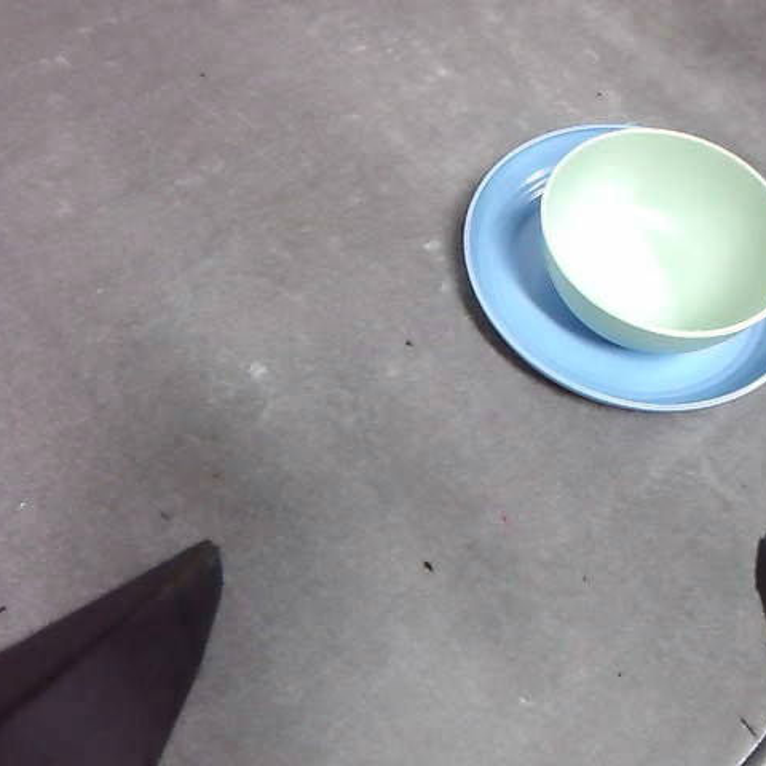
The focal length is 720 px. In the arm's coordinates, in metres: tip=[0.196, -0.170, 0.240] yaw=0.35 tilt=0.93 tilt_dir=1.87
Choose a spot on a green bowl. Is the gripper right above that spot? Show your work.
Green bowl: pixel (674, 243)
Going straight down, the gripper lands at: (458, 733)
Error right in the image ≈ 0.122 m
Error up in the image ≈ 0.265 m
Image right, in the arm's axes = (cos(yaw), sin(yaw)) = (cos(0.35), sin(0.35)) = (0.939, 0.343)
Image up, in the arm's axes = (-sin(yaw), cos(yaw)) = (-0.343, 0.939)
Move = error right · image right + error up · image up = 0.122 · (0.939, 0.343) + 0.265 · (-0.343, 0.939) = (0.024, 0.291) m
New position = tip + move = (0.196, -0.170) + (0.024, 0.291) = (0.220, 0.121) m
Length of the move = √(0.024² + 0.291²) = 0.292 m
Lined up (within 0.02 m)? 0.292 ≥ 0.02, so no
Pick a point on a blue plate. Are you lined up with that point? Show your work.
Blue plate: pixel (517, 296)
Going straight down, the gripper lands at: (458, 733)
Error right in the image ≈ 0.028 m
Error up in the image ≈ 0.225 m
Image right, in the arm's axes = (cos(yaw), sin(yaw)) = (cos(0.35), sin(0.35)) = (0.939, 0.343)
Image up, in the arm's axes = (-sin(yaw), cos(yaw)) = (-0.343, 0.939)
Move = error right · image right + error up · image up = 0.028 · (0.939, 0.343) + 0.225 · (-0.343, 0.939) = (-0.051, 0.221) m
New position = tip + move = (0.196, -0.170) + (-0.051, 0.221) = (0.145, 0.051) m
Length of the move = √((-0.051)² + 0.221²) = 0.227 m
Lined up (within 0.02 m)? 0.227 ≥ 0.02, so no
